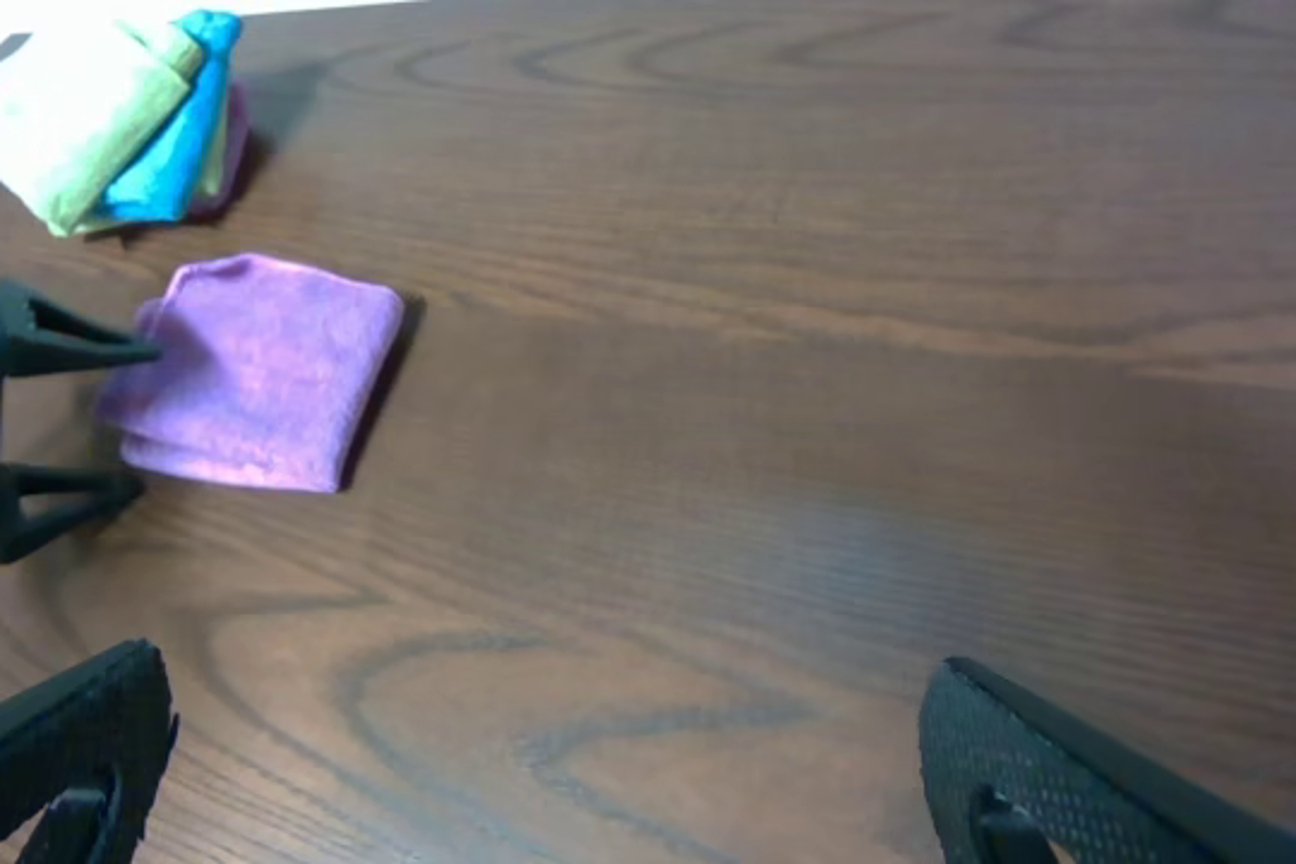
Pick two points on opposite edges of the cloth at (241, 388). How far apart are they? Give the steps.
True size: about 13.2 cm
Endpoints: (216, 481), (277, 261)
Size in the image = sqrt((277 - 216)^2 + (481 - 261)^2) = 228 px
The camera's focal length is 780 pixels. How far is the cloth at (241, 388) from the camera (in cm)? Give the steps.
Depth = focal length * true size / size in the image = 780 * 13.2 / 228 = 45.2 cm
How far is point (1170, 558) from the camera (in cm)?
29.8
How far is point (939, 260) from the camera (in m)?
0.401
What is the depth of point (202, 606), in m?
0.399
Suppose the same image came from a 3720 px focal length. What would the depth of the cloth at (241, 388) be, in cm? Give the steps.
Depth = focal length * true size / size in the image = 3720 * 13.2 / 228 = 215.4 cm
